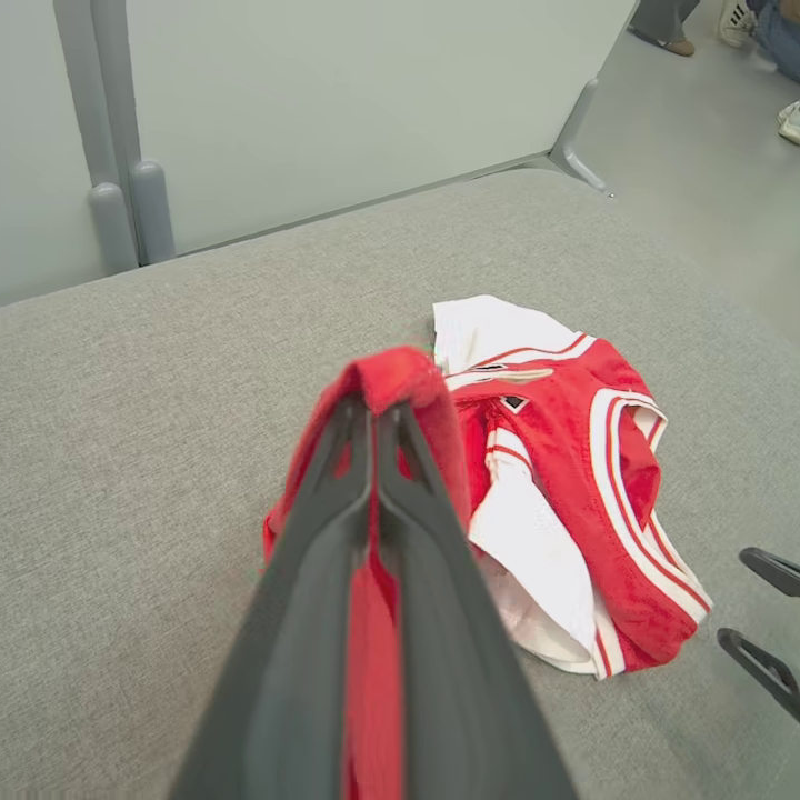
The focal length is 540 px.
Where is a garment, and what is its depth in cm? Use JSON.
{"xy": [601, 598], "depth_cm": 28.0}
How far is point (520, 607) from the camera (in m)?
0.271
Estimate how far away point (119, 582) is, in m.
0.255
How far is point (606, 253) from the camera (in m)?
0.514
